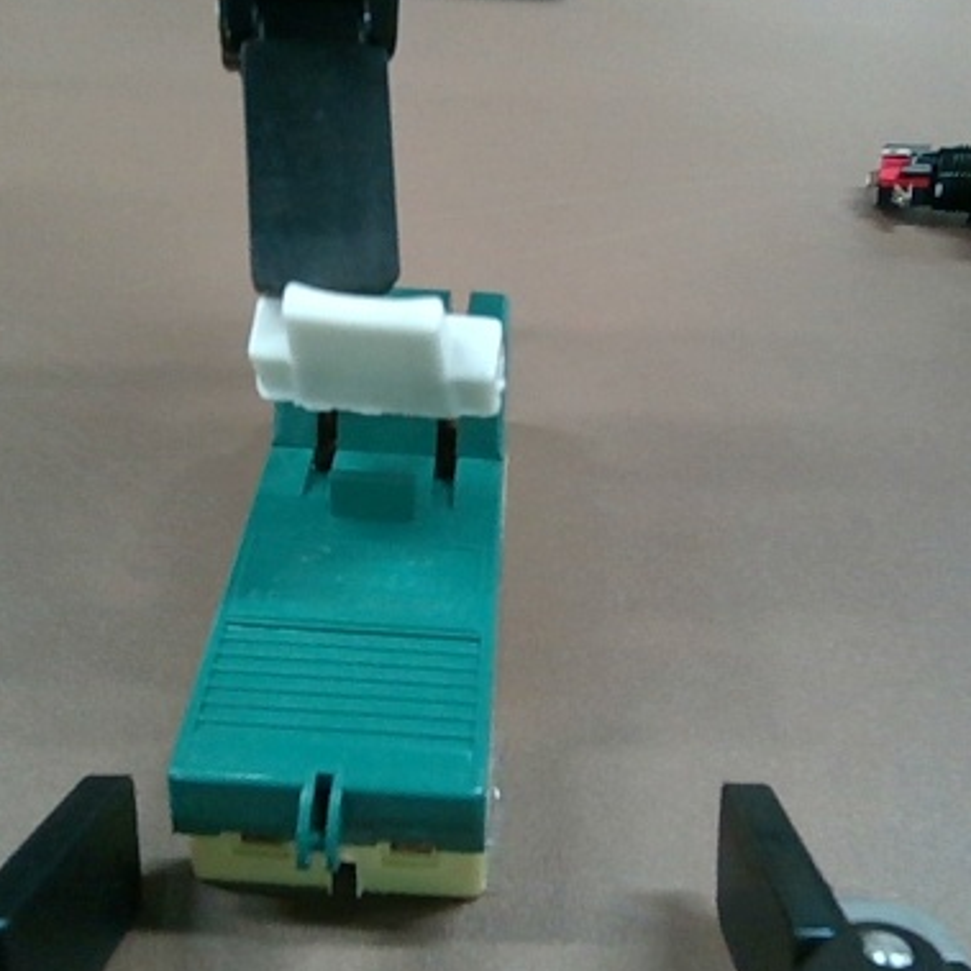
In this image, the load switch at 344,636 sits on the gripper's left.
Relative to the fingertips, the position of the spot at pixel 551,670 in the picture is higher.
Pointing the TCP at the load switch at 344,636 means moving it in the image up.
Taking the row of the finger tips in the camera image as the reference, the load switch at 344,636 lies above it.
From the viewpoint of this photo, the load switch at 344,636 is 15.0 cm away.
